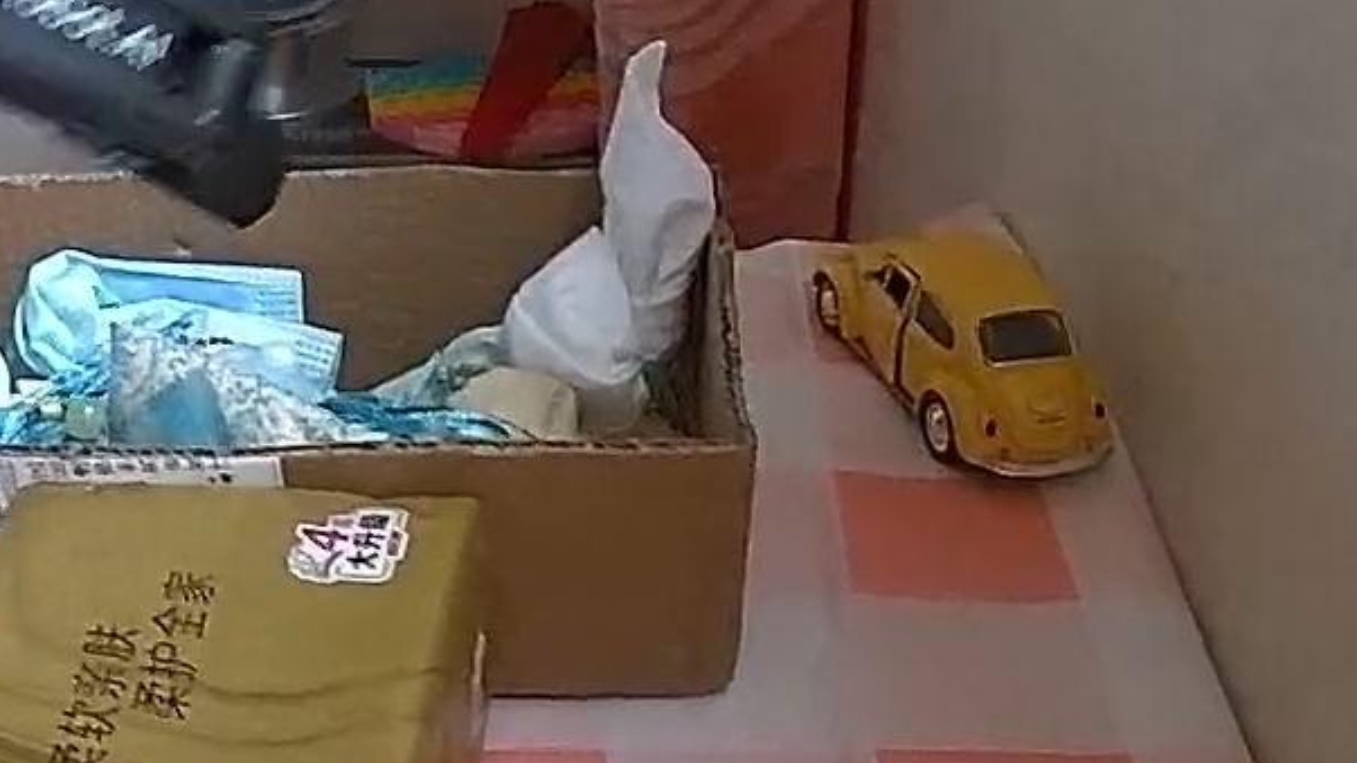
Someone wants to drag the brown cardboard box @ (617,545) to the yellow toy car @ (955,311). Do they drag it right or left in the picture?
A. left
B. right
B
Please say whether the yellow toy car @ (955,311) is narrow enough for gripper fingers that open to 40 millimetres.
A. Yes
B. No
B
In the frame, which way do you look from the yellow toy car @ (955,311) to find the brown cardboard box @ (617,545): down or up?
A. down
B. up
A
